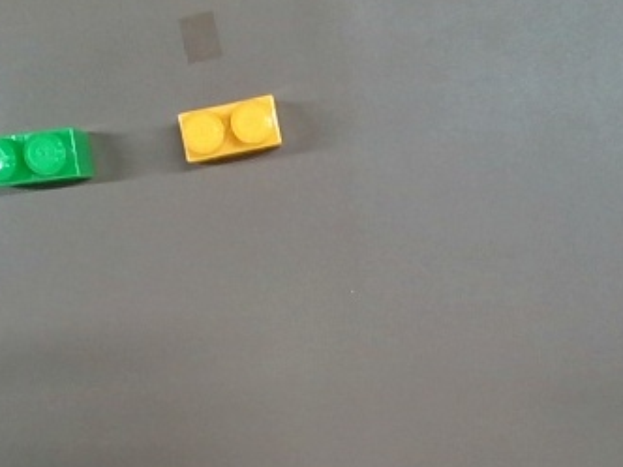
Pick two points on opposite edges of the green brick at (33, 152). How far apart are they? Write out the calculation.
Actual size ≈ 3.3 cm
Endpoints: (31, 131), (36, 182)
Size in the image = √((36 - 31)² + (182 - 131)²) = 51 px
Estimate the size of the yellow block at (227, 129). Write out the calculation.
Actual size ≈ 6.1 cm
Endpoints: (182, 139), (276, 120)
Size in the image = √((276 - 182)² + (139 - 120)²) = 96 px
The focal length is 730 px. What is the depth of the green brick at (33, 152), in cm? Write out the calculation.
Distance from the camera = focal length · actual size / size in the image = 730 · 3.3 / 51 = 47.2 cm
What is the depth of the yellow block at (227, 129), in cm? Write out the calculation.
Distance from the camera = focal length · actual size / size in the image = 730 · 6.1 / 96 = 46.4 cm
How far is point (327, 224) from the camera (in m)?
0.514
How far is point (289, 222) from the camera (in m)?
0.514
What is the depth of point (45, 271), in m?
0.523
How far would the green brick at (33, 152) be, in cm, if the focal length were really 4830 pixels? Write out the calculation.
Distance from the camera = focal length · actual size / size in the image = 4830 · 3.3 / 51 = 312.5 cm
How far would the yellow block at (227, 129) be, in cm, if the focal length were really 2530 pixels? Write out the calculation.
Distance from the camera = focal length · actual size / size in the image = 2530 · 6.1 / 96 = 160.8 cm
